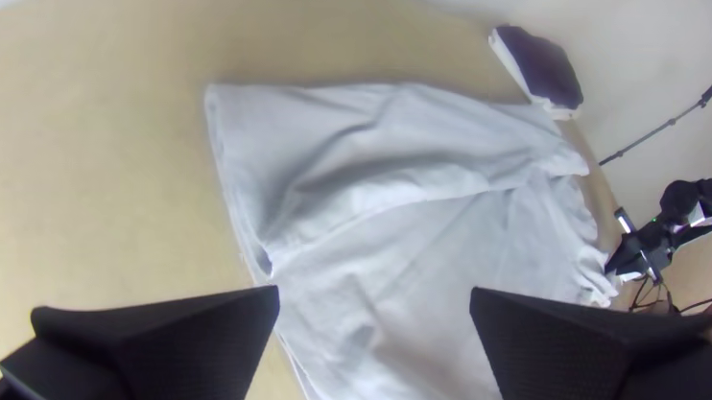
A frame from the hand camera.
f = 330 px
[INFO] distant one of the spot at (648, 227), the spot at (415, 134): the spot at (648, 227)
[INFO] the spot at (388, 114) z-depth: 297 millimeters
[INFO] camera-to-spot at (530, 102) distance: 611 millimeters
